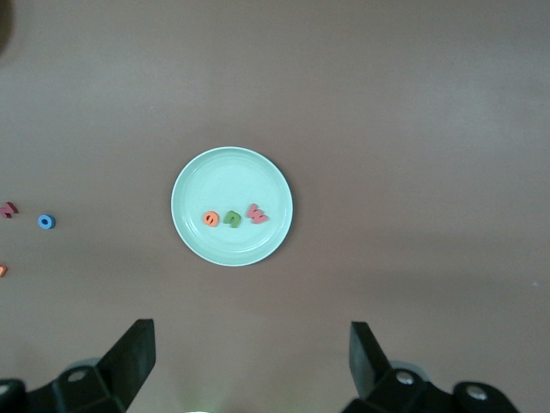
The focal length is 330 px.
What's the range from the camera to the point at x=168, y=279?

Close to 59.8 cm.

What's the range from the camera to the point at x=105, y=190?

Close to 57.2 cm.

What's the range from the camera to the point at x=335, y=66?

Close to 51.7 cm.

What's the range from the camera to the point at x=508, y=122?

Close to 52.2 cm.

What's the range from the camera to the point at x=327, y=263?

Close to 57.8 cm.

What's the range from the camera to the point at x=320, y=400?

Close to 63.1 cm.

